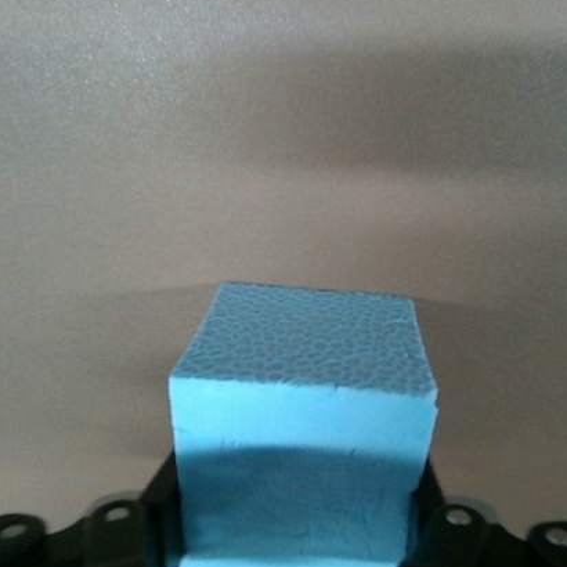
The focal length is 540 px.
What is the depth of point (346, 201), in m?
0.155
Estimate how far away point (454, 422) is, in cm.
18.1
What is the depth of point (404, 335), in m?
0.141
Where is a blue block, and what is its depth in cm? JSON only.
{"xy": [304, 389], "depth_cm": 11.6}
